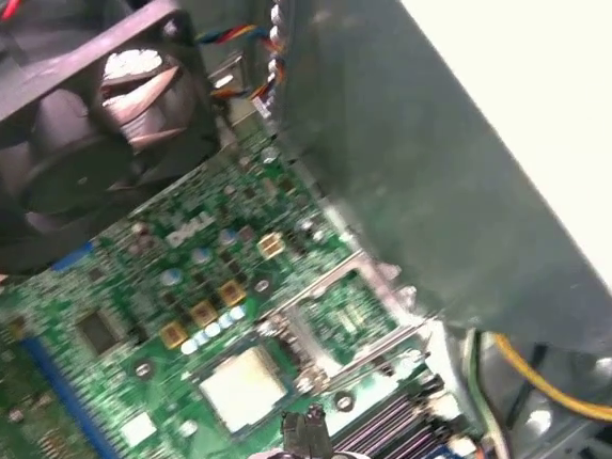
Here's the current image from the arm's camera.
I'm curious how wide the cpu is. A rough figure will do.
4 cm

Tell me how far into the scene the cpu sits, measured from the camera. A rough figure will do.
22 cm

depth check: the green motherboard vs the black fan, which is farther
the green motherboard

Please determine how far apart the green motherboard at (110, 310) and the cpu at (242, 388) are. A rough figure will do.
8 cm

